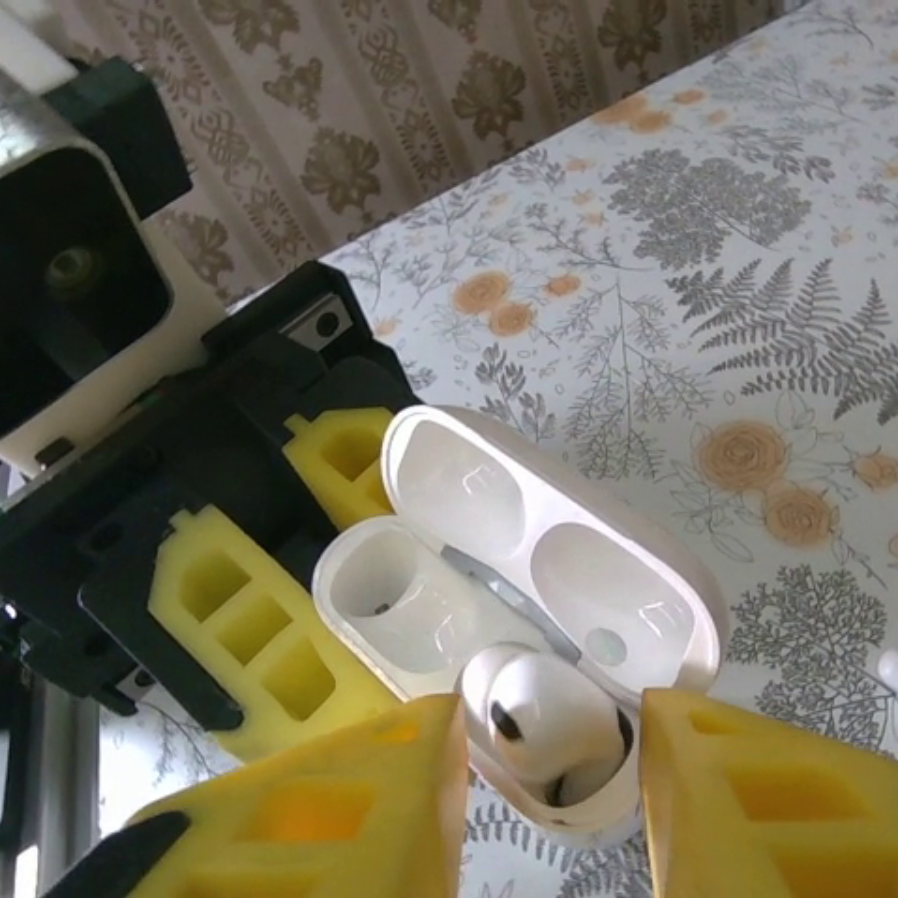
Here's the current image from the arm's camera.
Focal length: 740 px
- What would you say the width of the earbud at 553,726 is?
- 1.4 cm.
- Estimate the physical length of the earbud at 553,726 from the picture.
[1] 4.3 cm
[2] 8.0 cm
[3] 2.3 cm
- [3] 2.3 cm
- Tell me the distance between the earbud at 553,726 and the white charging case at 638,600.
- 2.1 cm.
- For this image, determine the depth of the white charging case.
[1] 10.0 cm
[2] 19.1 cm
- [1] 10.0 cm
